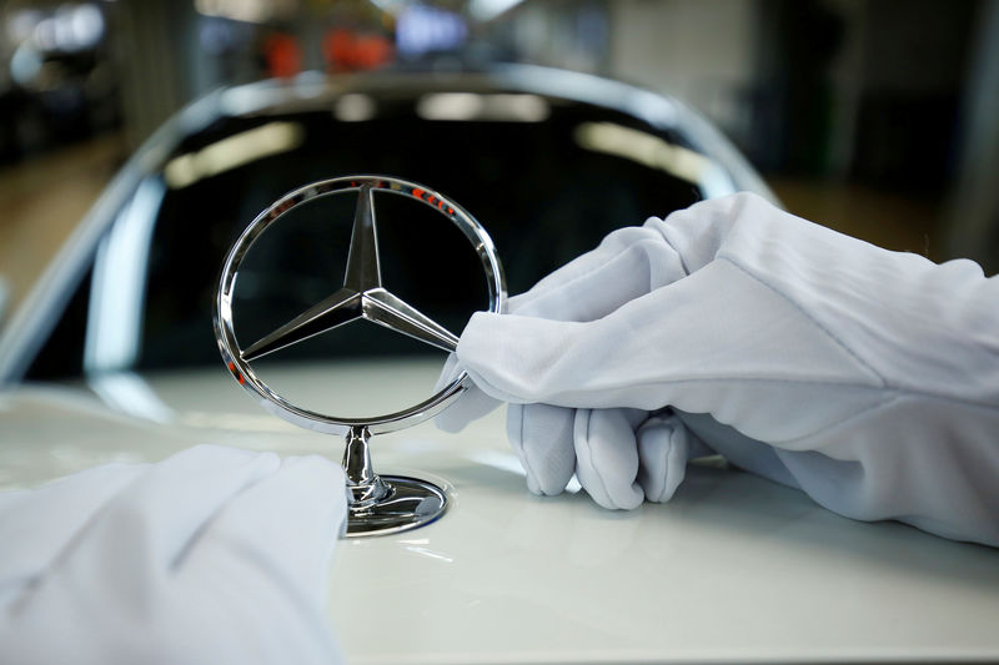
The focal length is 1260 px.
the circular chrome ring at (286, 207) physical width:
0.058m
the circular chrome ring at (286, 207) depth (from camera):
0.259m
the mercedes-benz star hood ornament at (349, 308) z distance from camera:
0.263m
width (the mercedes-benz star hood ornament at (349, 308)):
0.059m
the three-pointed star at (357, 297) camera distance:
0.263m
